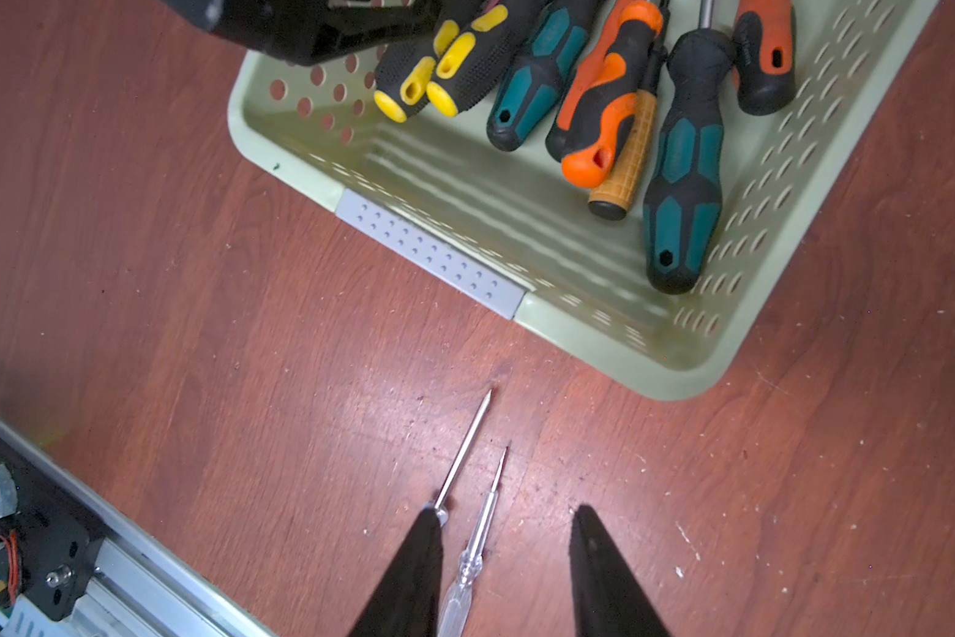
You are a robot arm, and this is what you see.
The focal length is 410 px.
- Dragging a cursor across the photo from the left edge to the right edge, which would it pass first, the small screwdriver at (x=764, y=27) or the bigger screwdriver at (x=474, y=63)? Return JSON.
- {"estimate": "the bigger screwdriver"}
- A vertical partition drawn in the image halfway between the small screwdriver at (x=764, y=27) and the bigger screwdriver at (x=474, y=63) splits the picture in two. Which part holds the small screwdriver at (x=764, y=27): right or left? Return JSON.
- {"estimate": "right"}
